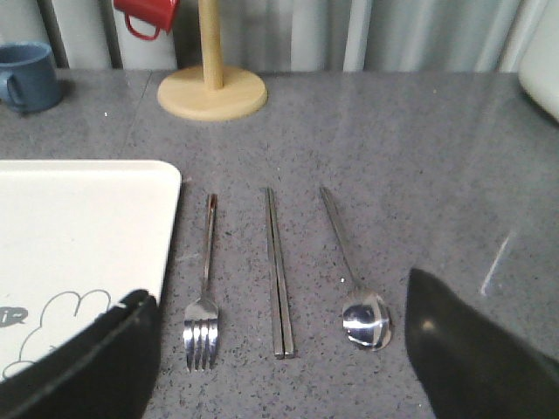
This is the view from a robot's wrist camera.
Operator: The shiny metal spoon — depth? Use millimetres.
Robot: 330
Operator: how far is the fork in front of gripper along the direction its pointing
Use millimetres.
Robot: 170
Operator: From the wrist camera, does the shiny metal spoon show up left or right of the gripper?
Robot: right
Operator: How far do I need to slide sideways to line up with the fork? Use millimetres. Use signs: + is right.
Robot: -60
